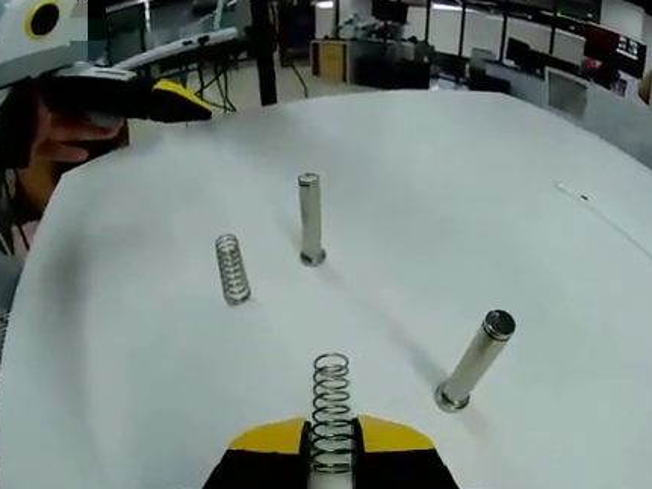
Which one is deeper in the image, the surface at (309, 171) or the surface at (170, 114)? Probably the surface at (309, 171).
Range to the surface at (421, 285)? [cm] The depth is 18.7 centimetres.
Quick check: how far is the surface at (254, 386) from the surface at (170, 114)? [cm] About 18.0 centimetres, straight-line.
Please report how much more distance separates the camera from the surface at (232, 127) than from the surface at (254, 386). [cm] It's 32.2 centimetres farther away.
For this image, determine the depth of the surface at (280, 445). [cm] Around 8.1 centimetres.
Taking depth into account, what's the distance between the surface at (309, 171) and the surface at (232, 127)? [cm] About 21.9 centimetres apart.
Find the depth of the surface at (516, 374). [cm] It's roughly 13.4 centimetres from the lens.
